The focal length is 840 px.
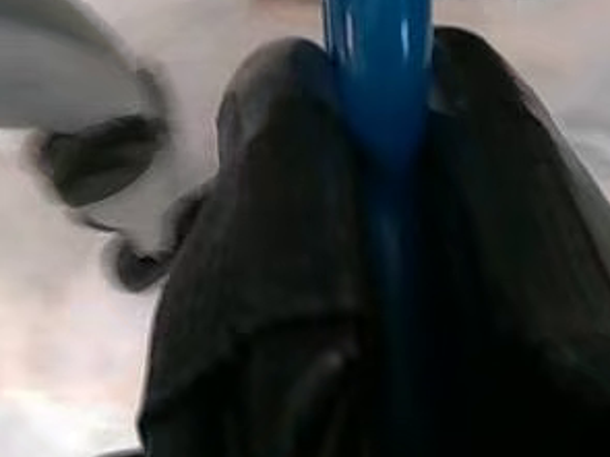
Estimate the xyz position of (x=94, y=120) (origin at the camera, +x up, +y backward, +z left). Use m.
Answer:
(0.059, -0.453, 0.115)

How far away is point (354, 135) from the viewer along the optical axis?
7.4cm

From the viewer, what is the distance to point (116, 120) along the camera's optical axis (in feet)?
1.548

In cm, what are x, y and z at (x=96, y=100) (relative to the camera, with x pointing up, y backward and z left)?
(6.8, -43.7, 11.0)

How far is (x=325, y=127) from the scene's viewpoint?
72 millimetres

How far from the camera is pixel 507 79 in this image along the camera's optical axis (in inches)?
3.10

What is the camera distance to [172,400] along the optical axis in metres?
0.079

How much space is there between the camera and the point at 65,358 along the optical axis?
84.2 centimetres

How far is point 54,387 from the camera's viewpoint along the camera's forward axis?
83.9 cm

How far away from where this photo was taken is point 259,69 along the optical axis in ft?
0.273

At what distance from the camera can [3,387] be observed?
85.5cm

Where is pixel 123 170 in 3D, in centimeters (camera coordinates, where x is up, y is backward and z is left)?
(3.6, -50.5, 11.0)
